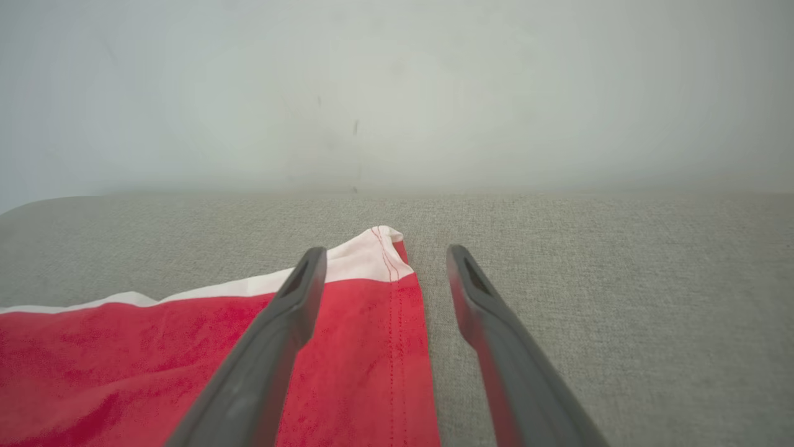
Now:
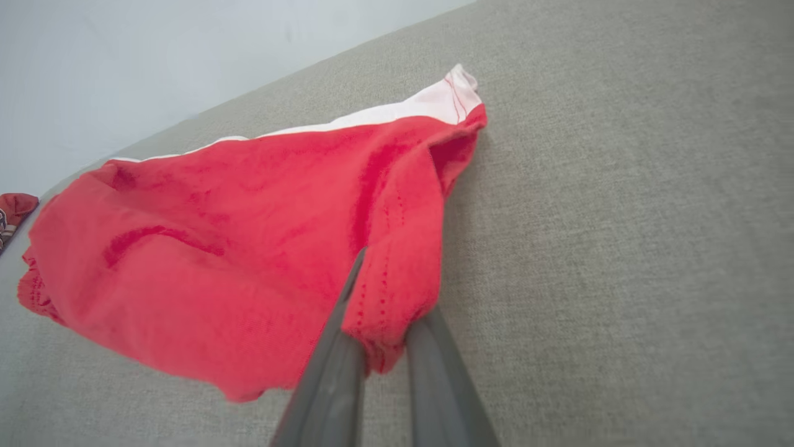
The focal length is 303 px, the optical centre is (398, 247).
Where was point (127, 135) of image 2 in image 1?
[135, 156]
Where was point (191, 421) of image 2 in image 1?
out of view
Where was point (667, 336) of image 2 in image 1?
out of view
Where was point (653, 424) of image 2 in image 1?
out of view
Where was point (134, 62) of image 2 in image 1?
[163, 83]
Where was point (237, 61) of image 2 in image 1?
[296, 119]
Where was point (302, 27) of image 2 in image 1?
[396, 106]
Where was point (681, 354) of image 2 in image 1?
out of view
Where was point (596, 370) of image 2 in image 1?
out of view
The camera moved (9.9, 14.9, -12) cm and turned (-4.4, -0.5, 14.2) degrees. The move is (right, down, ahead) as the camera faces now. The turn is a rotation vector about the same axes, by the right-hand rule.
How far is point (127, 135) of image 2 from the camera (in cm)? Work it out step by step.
In image 1: (135, 156)
Lens distortion: too large to triangulate
Depth by eye ≈ 57.4 cm
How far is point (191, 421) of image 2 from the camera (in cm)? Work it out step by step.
In image 1: out of view, so can't triangulate
Depth by eye ≈ 15.6 cm
